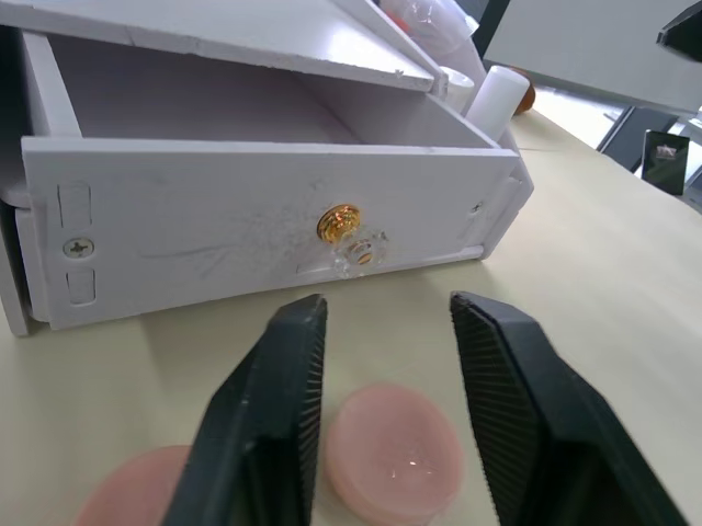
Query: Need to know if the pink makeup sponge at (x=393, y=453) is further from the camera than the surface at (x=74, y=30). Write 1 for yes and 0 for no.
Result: 1
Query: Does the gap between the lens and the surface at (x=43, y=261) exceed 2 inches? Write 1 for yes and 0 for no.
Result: 1
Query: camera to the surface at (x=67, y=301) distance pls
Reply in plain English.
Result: The distance between the camera and the surface at (x=67, y=301) comes out to 4.7 inches.
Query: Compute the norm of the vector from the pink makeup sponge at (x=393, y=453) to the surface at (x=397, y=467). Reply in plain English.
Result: In the real scene, the pink makeup sponge at (x=393, y=453) and the surface at (x=397, y=467) are separated by 0.2 inches, point to point.
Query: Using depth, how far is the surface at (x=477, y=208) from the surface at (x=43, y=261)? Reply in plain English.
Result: From the surface at (x=477, y=208) to the surface at (x=43, y=261) it is 6.8 inches.
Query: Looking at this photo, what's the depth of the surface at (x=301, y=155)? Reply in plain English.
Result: In camera coordinates, the surface at (x=301, y=155) has a depth of 4.6 inches.
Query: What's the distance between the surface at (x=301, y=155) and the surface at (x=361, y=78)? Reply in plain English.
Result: The direct distance between the surface at (x=301, y=155) and the surface at (x=361, y=78) works out to 2.9 inches.
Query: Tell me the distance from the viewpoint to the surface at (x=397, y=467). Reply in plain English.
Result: The picture puts the surface at (x=397, y=467) at a depth of 6.5 inches.
